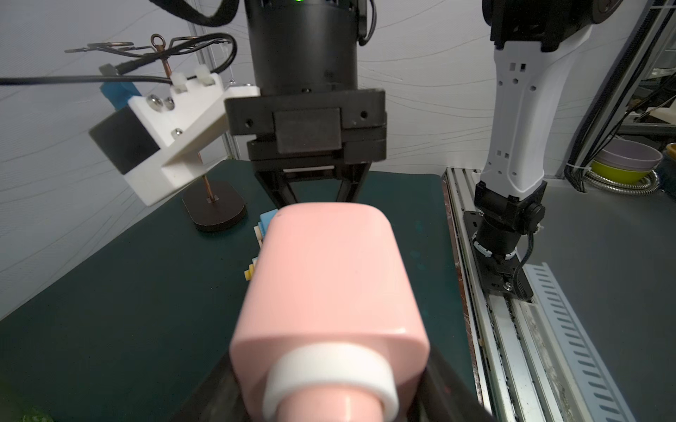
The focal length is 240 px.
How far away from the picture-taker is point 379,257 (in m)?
0.08

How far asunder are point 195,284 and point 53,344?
0.19 m

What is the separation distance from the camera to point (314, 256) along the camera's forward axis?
3.06 inches

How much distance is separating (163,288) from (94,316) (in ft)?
0.32

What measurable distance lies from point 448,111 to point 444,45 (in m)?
0.14

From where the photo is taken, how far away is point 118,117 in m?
0.11

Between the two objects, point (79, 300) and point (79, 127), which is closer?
point (79, 300)

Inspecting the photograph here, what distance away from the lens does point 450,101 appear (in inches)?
23.99

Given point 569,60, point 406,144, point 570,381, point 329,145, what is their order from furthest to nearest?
1. point 406,144
2. point 570,381
3. point 569,60
4. point 329,145

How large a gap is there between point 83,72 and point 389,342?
2.278 ft

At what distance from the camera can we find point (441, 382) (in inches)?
2.41

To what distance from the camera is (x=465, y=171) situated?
676mm

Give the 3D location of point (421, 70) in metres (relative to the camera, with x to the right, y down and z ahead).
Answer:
(0.216, -0.312, 0.589)

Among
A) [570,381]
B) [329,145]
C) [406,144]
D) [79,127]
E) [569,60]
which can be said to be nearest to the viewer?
[329,145]

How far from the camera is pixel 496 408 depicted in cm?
26.9

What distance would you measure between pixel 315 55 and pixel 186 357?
385mm

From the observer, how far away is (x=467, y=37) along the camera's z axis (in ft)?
1.75

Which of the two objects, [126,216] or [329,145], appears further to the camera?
[126,216]

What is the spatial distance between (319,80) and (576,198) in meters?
0.72

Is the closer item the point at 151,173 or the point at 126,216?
the point at 151,173

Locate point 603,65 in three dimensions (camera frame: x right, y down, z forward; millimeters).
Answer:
(576, -277, 505)

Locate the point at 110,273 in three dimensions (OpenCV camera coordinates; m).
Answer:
(-0.420, 0.122, 0.443)

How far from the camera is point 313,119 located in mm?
100
